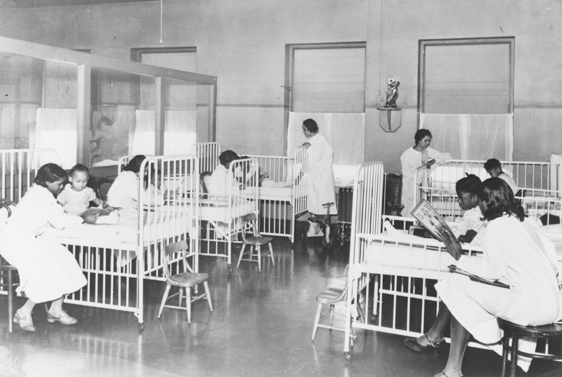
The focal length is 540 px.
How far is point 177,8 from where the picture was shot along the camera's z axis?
9828mm

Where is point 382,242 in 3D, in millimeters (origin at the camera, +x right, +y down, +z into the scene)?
(730, 389, 3918)

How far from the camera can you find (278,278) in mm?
6066

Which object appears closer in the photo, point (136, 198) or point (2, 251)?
point (2, 251)

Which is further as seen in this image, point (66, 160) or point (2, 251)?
point (66, 160)

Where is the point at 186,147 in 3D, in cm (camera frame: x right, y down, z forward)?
(-154, -67, 880)

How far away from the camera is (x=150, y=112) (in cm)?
804

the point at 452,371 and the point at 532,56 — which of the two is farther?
the point at 532,56

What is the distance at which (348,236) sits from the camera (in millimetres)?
8156

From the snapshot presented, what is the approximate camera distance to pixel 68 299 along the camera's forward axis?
15.4ft

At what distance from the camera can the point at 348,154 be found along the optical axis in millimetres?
9203

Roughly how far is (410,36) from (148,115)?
4.25m

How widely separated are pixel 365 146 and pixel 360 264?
16.9 feet

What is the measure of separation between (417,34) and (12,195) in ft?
20.6

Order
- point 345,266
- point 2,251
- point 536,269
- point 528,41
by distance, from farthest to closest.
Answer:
point 528,41, point 345,266, point 2,251, point 536,269

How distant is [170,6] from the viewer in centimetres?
987

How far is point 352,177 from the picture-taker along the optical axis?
923 cm

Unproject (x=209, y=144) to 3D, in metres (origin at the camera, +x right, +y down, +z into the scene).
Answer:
(-1.18, -0.72, 8.98)

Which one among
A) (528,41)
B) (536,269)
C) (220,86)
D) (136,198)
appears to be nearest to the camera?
(536,269)

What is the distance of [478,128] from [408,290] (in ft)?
16.1

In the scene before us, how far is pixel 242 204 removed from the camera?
6.76m

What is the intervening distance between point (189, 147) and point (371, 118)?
2999 mm

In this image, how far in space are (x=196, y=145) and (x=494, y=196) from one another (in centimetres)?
573
